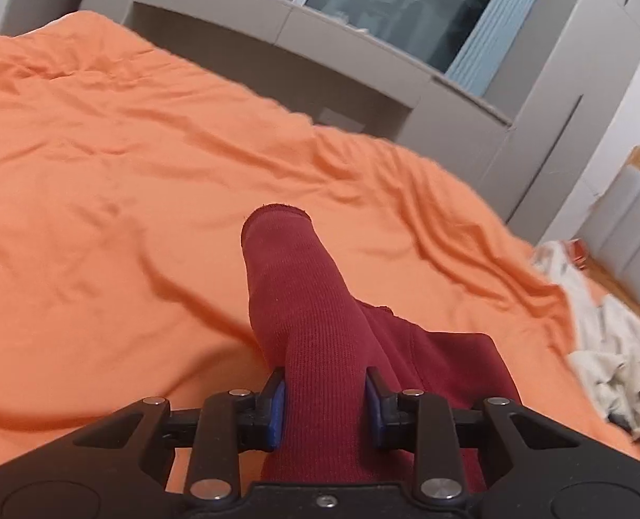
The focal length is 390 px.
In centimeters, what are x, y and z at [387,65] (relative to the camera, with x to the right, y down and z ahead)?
(28.4, -84.1, 152.8)

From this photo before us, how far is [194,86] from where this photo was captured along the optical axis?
888 mm

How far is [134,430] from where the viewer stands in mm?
82

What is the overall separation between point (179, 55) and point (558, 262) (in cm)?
180.1

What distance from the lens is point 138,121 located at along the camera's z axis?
72.1 centimetres

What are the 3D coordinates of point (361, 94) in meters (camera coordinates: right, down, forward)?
(0.189, -0.767, 1.696)

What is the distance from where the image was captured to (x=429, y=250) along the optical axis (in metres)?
0.799

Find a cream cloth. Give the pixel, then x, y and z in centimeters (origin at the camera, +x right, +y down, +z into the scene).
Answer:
[611,345], at (64.4, 18.0, 67.5)

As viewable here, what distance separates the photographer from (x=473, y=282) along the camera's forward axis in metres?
0.761

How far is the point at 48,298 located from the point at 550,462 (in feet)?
1.231

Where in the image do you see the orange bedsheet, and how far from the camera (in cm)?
(60, 193), 41.0 cm

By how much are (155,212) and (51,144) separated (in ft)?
0.820

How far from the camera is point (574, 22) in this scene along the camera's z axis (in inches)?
54.46

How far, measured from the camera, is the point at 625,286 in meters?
1.079

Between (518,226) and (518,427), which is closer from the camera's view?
(518,427)

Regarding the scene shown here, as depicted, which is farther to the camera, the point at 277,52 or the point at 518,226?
the point at 518,226

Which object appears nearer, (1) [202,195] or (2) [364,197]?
(1) [202,195]

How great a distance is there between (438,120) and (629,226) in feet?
3.114

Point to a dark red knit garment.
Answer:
[307,319]

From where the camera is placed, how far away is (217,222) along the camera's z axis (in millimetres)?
521
